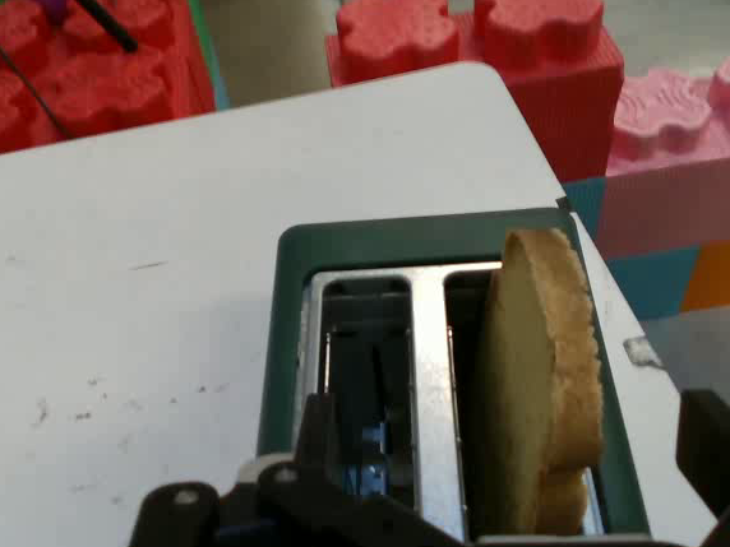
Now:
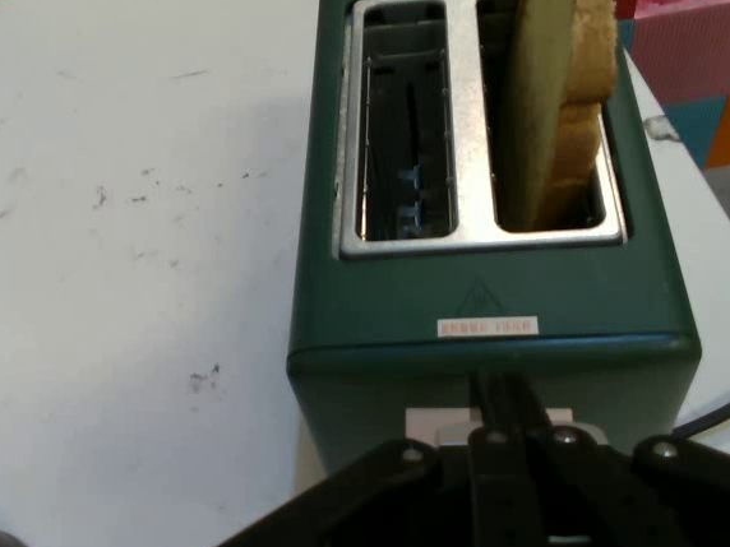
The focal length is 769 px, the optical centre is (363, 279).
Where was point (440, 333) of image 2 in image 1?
out of view
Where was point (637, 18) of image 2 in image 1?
[608, 176]
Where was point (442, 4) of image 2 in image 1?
[407, 281]
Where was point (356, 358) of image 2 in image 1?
out of view
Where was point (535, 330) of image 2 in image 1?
out of view
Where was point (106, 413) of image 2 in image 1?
out of view
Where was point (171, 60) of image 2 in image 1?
[129, 249]
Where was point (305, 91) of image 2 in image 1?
[269, 289]
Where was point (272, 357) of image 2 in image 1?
out of view
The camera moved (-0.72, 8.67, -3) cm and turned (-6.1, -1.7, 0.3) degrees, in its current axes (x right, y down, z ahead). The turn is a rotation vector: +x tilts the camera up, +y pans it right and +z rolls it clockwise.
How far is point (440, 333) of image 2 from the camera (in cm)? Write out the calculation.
In image 1: out of view, so can't triangulate
Depth ≈ 23.9 cm
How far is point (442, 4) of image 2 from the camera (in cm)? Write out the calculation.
In image 1: (407, 281)
Lens distortion: small
Without the rotation = (407, 281) rotated by (6.1, 1.7, -0.3) degrees = (430, 198)
Shift in y = 198 - 4 = 194 px
Pixels from centre = 198 - 279 = -81 px
Depth = (focal length * move down - pixels from centre * move ahead) / shift = (769 * 8.67 - (-81) * (-3)) / 194 = (6667.23 - 243) / 194 = 6424.23 / 194 = 33.1 cm
